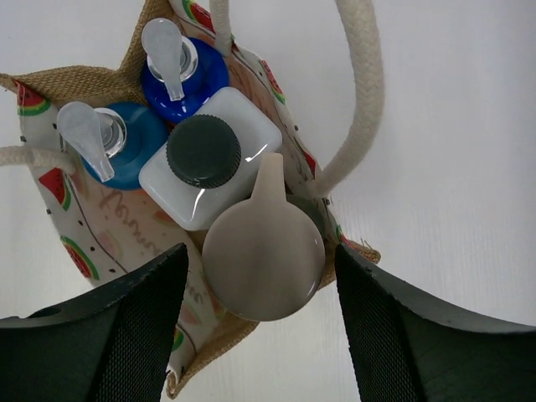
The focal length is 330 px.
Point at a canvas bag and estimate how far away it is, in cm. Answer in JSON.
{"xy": [105, 224], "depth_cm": 23.1}
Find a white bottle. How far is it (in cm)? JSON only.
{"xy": [202, 172], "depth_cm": 15.5}
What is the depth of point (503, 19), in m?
0.34
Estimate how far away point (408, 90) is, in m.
0.34
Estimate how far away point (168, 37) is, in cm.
16.0
